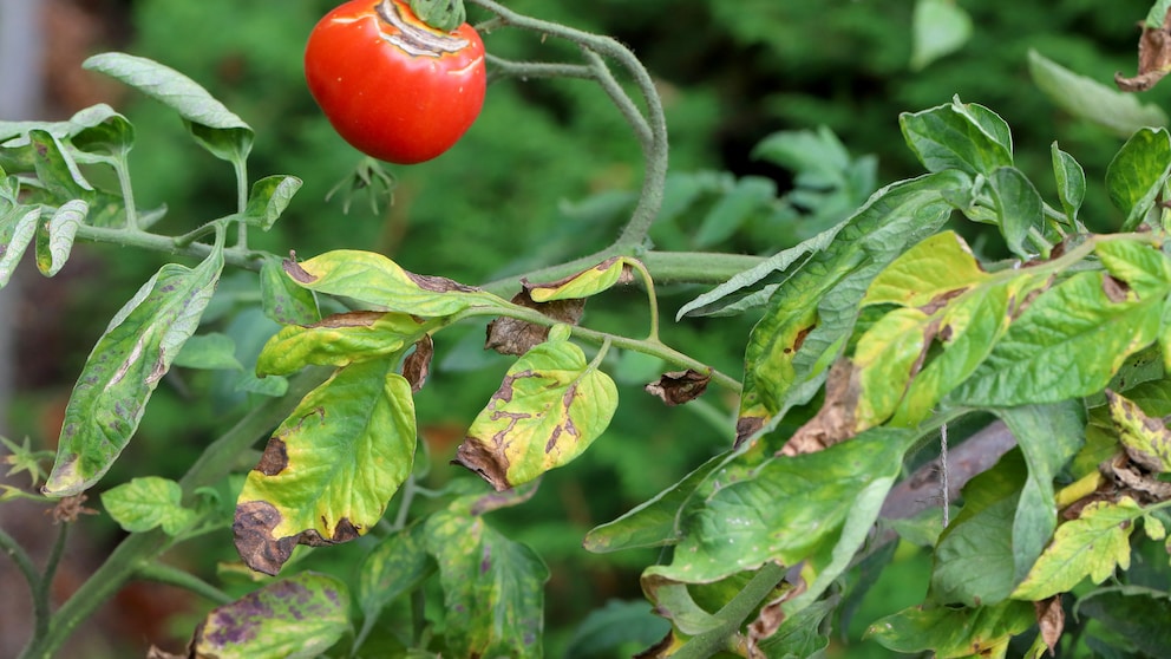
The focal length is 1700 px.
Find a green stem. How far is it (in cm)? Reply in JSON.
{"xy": [183, 581], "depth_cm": 75.1}
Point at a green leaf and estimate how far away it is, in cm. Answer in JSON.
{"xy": [787, 509], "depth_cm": 51.5}
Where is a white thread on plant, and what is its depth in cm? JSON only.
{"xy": [944, 475], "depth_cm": 59.2}
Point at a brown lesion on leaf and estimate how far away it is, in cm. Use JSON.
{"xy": [528, 331], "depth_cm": 61.9}
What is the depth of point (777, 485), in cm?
51.8
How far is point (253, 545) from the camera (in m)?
0.564
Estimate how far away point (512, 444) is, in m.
0.562
